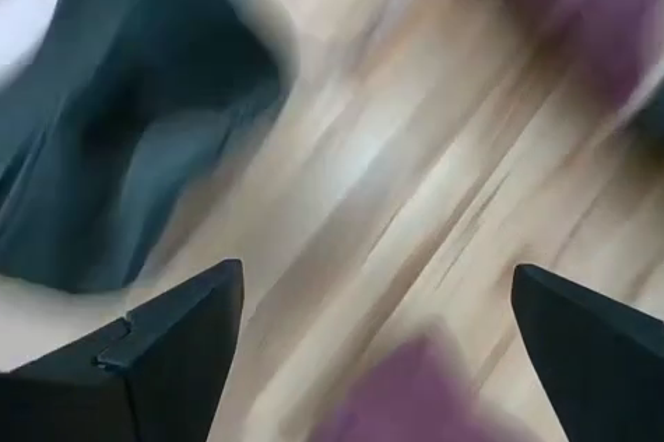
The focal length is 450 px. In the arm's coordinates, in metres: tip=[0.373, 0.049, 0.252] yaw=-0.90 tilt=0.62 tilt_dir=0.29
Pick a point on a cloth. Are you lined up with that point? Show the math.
Cloth: at (151, 80)
Spot straight below the gripper: (280, 304)
Gap right in the picture ≈ -0.090 m
Gap up in the picture ≈ 0.128 m
Picture right, in the arm's axes = (cos(yaw), sin(yaw)) = (cos(-0.90), sin(-0.90)) = (0.622, -0.783)
Picture up, in the arm's axes = (-sin(yaw), cos(yaw)) = (0.783, 0.622)
Move = gap right × picture right + gap up × picture up = -0.090 × (0.622, -0.783) + 0.128 × (0.783, 0.622) = (0.044, 0.150) m
New position = tip + move = (0.373, 0.049) + (0.044, 0.150) = (0.417, 0.199) m
Length of the move = √(0.044² + 0.150²) = 0.156 m
Lined up (within 0.02 m)? 0.156 ≥ 0.02, so no
